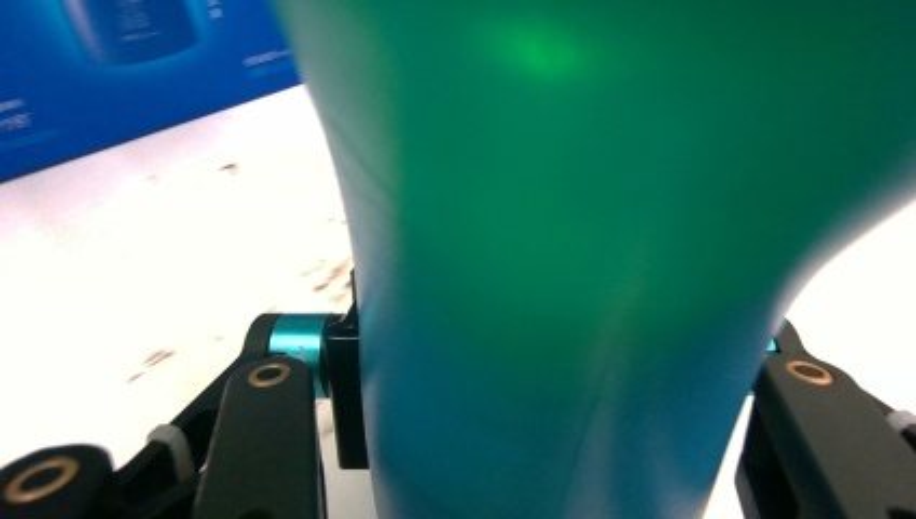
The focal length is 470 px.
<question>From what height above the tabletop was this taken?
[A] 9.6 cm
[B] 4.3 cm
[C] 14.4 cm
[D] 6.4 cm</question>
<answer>[C] 14.4 cm</answer>
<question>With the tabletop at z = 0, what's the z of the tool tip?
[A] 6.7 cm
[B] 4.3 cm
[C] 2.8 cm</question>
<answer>[A] 6.7 cm</answer>
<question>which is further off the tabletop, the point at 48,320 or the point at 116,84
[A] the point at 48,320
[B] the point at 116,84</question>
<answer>[B] the point at 116,84</answer>
